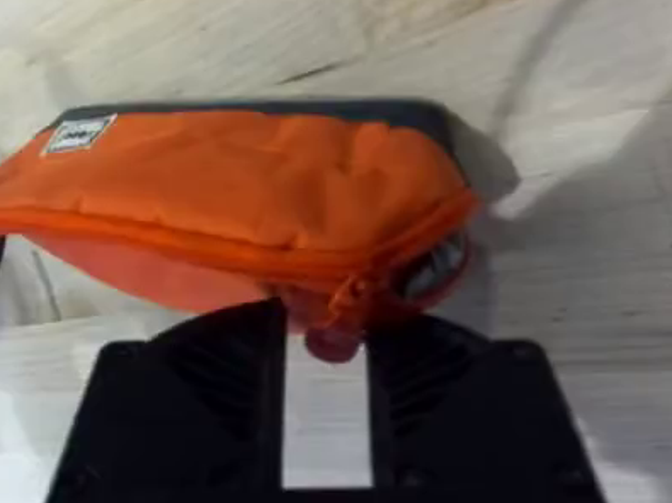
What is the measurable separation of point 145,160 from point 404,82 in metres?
0.103

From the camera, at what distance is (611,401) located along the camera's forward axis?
0.763 feet

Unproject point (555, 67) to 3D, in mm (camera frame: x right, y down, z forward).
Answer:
(75, -64, 217)

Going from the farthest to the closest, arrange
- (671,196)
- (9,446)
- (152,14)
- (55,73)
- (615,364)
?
(9,446) → (55,73) → (152,14) → (615,364) → (671,196)

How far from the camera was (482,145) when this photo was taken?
0.234 meters

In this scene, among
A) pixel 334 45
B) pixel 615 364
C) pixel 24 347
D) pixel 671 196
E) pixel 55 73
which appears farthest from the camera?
pixel 24 347

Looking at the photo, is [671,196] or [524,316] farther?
[524,316]

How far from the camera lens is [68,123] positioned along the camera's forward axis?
0.919 ft

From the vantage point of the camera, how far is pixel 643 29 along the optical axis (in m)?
0.203

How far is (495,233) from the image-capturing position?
239 millimetres

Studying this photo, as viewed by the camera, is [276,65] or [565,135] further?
[276,65]

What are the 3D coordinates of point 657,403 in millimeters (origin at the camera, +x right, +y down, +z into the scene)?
(115, 55, 226)

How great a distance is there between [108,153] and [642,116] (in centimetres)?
19.1

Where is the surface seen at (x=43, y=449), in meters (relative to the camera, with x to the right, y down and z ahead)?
(-0.198, 0.135, 0.413)

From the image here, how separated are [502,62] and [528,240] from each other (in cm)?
6.6

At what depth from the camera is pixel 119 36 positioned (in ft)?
1.000

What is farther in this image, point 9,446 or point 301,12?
point 9,446

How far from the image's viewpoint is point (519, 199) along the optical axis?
232mm

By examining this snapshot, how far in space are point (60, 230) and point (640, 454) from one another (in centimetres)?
22.6

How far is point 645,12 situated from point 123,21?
0.228 metres

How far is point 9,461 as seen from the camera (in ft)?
1.432

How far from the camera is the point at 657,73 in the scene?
0.204 metres

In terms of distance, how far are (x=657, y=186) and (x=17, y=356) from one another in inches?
15.06
